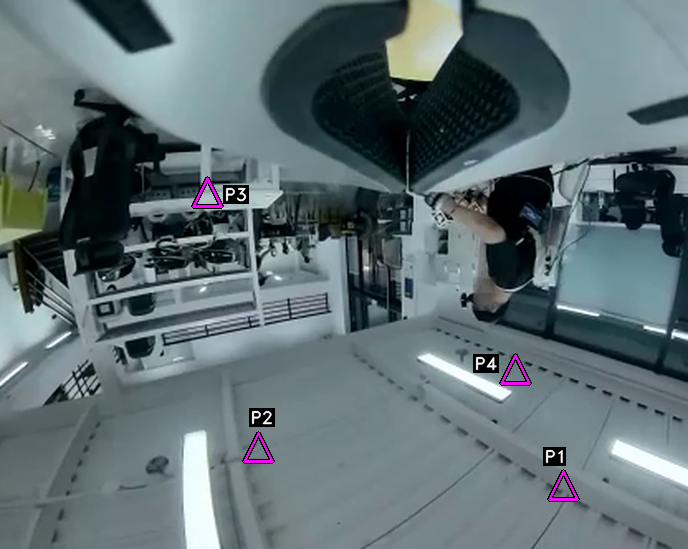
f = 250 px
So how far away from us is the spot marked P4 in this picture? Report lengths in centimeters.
287
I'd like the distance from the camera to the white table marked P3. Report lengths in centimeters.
173
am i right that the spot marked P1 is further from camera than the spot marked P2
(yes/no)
no
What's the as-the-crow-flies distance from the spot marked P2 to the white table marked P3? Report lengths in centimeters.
218
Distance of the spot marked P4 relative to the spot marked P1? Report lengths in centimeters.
210
